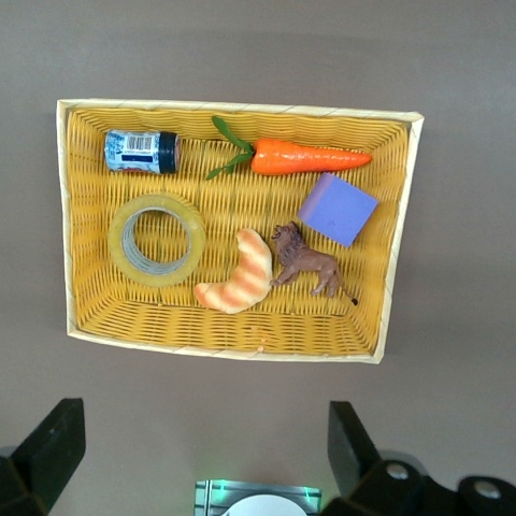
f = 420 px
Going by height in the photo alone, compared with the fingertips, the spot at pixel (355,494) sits lower.
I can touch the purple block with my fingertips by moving 12 centimetres to the right, 8 centimetres up and 30 centimetres forward.
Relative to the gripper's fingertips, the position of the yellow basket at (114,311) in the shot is higher.
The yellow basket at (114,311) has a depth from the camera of 54 centimetres.
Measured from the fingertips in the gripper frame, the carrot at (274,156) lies 6 centimetres to the right, 14 centimetres up and 32 centimetres forward.
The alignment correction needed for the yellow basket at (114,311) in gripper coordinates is 15 centimetres to the left and 5 centimetres down.
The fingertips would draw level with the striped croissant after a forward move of 34 centimetres.
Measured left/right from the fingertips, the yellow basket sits 15 centimetres to the left.
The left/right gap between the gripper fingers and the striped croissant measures 3 centimetres to the right.
